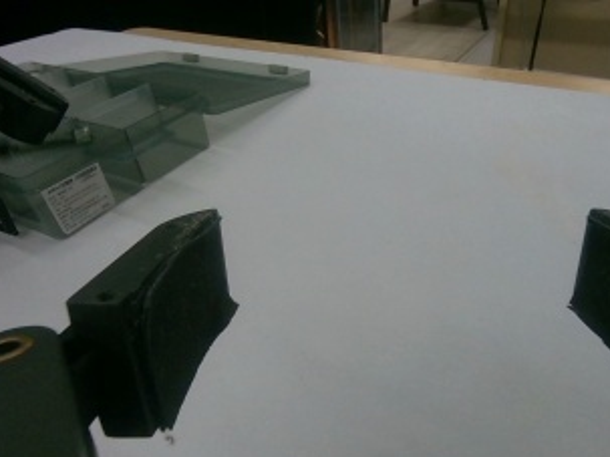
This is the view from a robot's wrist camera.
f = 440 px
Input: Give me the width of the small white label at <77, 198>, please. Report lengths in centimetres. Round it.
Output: 3 centimetres
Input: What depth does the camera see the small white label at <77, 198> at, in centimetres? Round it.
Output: 24 centimetres
